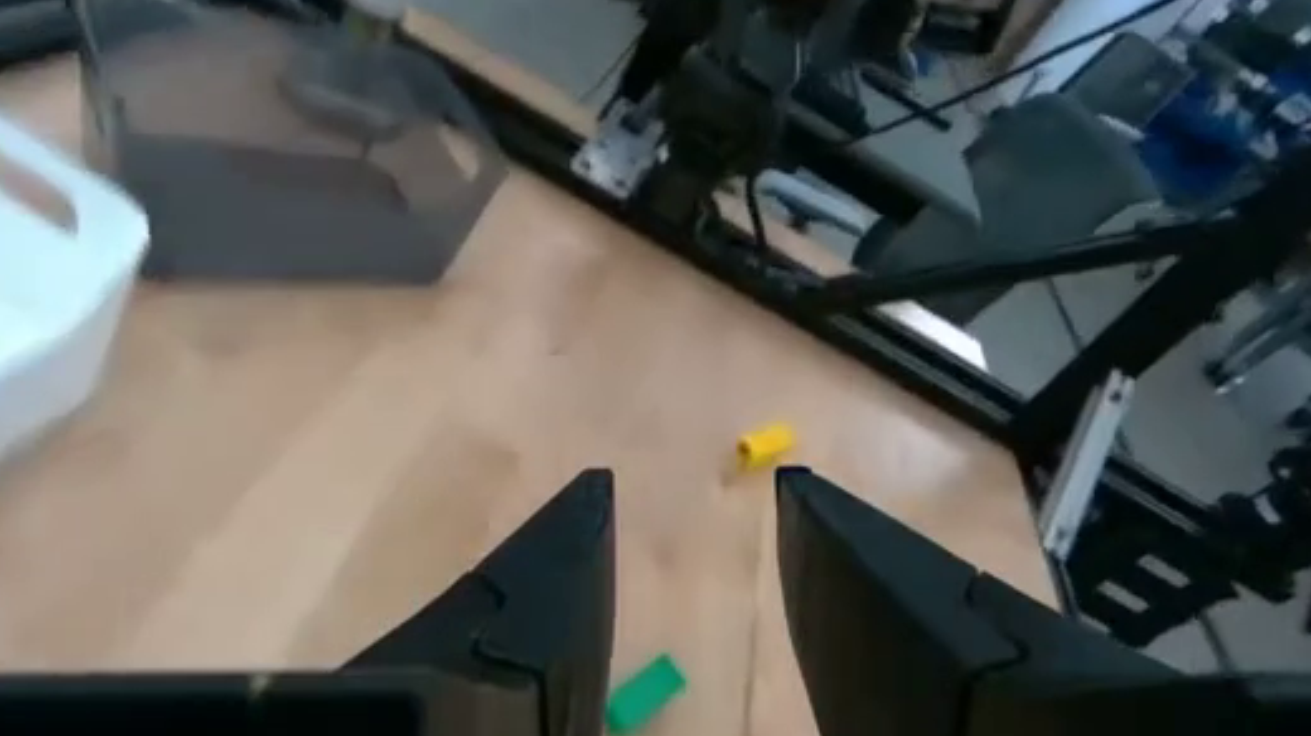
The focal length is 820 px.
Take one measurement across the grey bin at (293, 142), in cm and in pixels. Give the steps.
Actual size ≈ 20.2 cm
Edges: (87, 127), (486, 132)
Size in the image = √((486 − 87)² + (132 − 127)²) = 399 px
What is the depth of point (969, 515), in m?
0.577
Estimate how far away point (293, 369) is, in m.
0.388
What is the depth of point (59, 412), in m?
0.306
